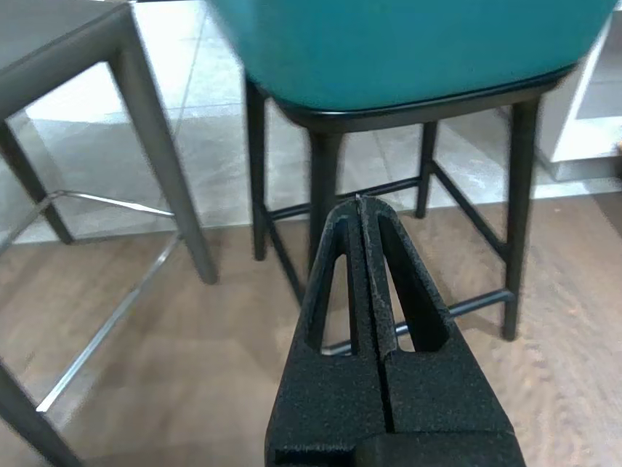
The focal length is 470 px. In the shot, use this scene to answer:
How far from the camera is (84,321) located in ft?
3.107

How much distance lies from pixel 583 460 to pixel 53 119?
5.409 ft

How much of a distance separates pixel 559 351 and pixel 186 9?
2134 millimetres

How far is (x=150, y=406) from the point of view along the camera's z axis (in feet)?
2.680

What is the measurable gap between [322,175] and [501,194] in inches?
31.07

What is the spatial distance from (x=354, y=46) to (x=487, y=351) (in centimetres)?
66.5

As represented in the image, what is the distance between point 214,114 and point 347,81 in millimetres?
1171

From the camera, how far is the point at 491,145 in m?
1.320

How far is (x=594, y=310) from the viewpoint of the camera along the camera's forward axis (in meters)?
0.898

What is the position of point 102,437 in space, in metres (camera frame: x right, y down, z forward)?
(-0.344, 0.337, 0.782)

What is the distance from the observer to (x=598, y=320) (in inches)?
34.81

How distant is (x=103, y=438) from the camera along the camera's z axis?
2.559 feet

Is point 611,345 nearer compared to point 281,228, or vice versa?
point 611,345

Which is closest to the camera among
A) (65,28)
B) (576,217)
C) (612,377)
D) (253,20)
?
(253,20)

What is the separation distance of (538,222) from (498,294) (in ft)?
1.309

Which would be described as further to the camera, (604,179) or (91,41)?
(604,179)

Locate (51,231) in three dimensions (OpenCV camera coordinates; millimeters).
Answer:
(-618, -4, 1134)

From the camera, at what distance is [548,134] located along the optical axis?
109.1 cm

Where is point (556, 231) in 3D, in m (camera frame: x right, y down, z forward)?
(0.563, -0.003, 1.056)

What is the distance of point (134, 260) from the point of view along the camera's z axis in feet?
3.474

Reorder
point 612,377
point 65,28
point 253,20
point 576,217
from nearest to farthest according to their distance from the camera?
point 253,20 < point 65,28 < point 612,377 < point 576,217

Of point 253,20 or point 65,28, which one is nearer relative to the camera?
point 253,20

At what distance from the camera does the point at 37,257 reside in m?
1.078
